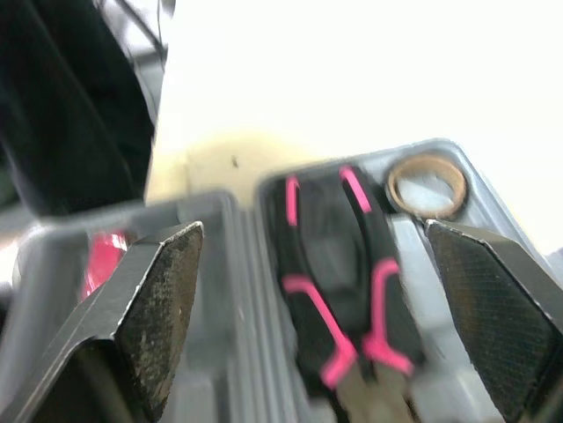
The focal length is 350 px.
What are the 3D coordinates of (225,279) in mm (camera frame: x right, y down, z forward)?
(-26, 33, 164)

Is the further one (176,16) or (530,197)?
(176,16)

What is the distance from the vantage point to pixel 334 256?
0.539 ft

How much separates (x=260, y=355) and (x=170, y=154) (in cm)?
15.2

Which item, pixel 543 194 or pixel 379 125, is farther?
pixel 379 125

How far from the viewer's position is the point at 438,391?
128 mm

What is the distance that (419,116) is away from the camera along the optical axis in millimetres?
218

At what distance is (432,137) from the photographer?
0.671 feet

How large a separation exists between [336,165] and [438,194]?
0.181 feet

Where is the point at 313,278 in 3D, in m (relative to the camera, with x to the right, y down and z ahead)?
(0.015, 0.031, 0.156)

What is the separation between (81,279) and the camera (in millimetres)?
176

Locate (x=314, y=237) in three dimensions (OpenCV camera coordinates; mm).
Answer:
(17, 13, 170)

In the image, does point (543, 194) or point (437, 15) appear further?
point (437, 15)

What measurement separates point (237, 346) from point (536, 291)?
115 millimetres

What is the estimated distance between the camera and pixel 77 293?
0.173 metres

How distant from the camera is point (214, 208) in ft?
0.600

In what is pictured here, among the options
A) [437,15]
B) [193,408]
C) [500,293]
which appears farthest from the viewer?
[437,15]

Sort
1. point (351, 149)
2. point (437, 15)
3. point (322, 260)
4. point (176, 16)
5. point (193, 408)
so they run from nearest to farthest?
point (193, 408) < point (322, 260) < point (351, 149) < point (437, 15) < point (176, 16)

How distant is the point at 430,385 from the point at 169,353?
105mm

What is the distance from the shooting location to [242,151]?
22.6cm

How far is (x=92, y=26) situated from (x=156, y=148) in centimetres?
73.4

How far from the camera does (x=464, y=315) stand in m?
0.081

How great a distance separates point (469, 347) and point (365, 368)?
61 millimetres
